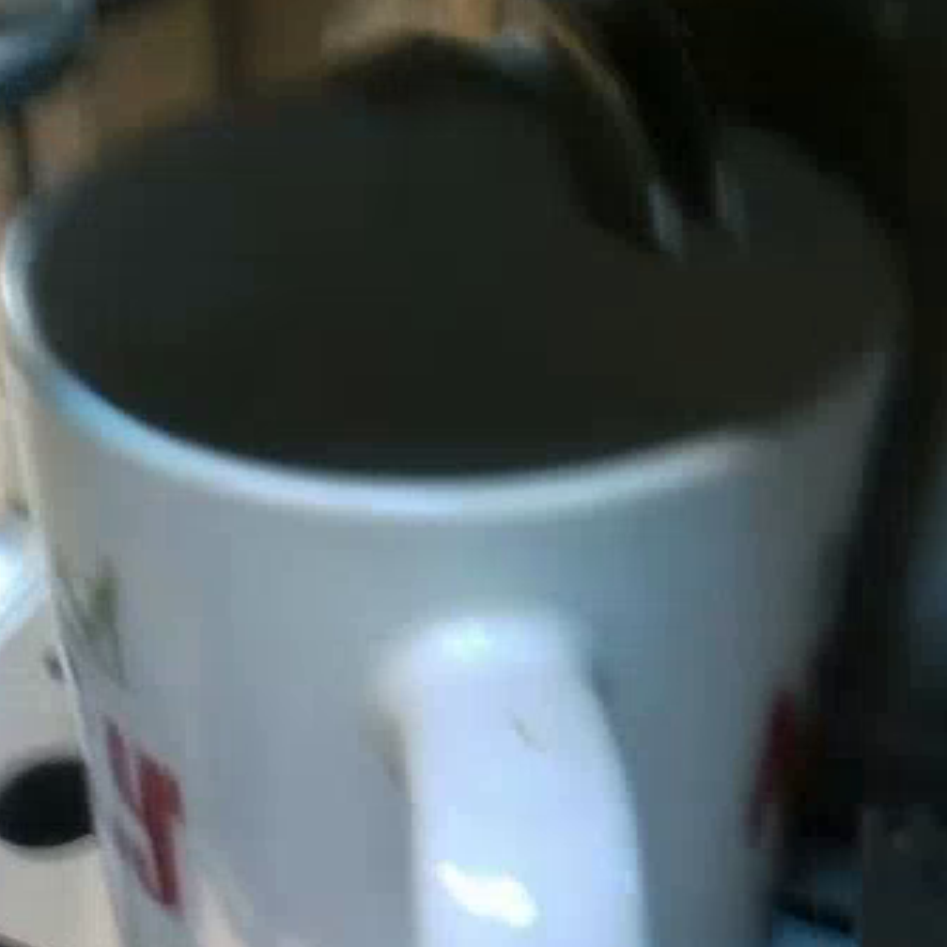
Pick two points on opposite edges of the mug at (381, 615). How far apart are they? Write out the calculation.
True size ≈ 6.8 cm
Edges: (46, 534), (768, 710)
Size in pixels = sqrt((768 - 46)^2 + (710 - 534)^2) = 743 px
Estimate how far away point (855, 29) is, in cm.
17.0
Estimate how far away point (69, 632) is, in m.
0.162
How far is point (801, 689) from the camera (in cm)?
16.7
